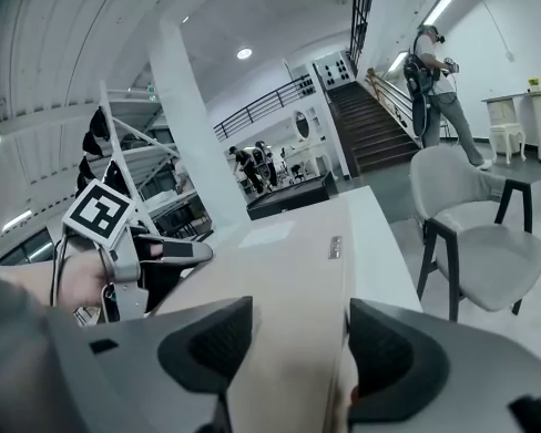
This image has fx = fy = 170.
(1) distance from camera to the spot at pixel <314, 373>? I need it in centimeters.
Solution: 5.9
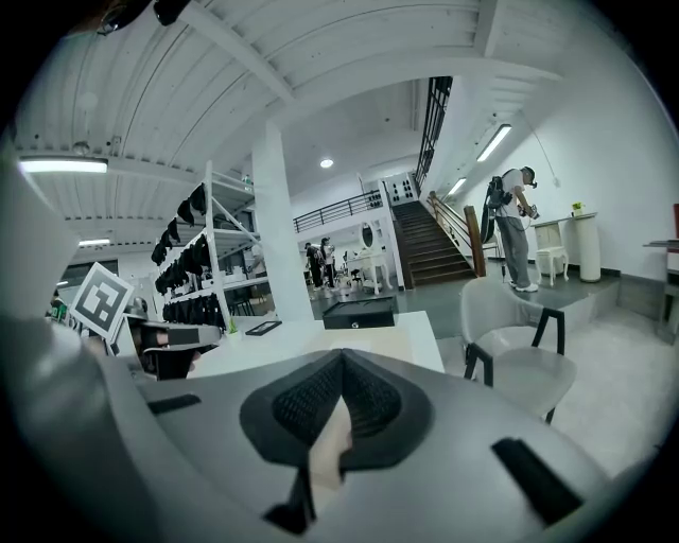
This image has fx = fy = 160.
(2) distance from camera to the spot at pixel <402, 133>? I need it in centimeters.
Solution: 541.5
